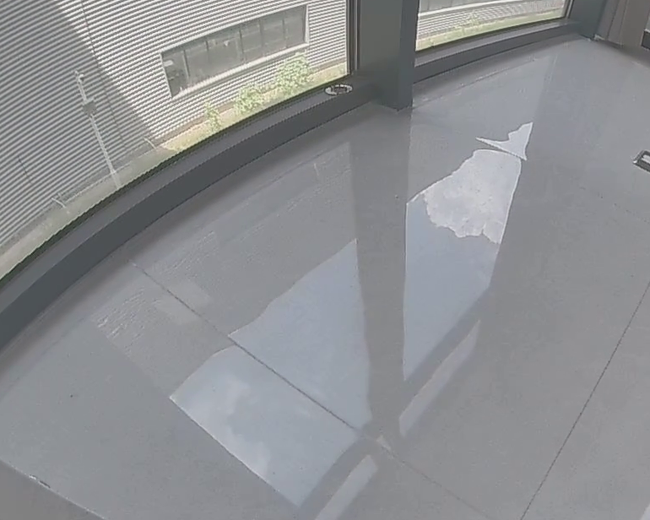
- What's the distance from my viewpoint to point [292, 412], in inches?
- The depth is 23.4 inches.
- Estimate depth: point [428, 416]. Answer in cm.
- It's 55.8 centimeters away.
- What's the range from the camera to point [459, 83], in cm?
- Depth: 137.1 centimeters.
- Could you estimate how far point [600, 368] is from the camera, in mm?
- Point [600, 368] sits about 569 millimeters away.
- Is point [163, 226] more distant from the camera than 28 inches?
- yes
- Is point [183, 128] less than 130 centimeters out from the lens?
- yes
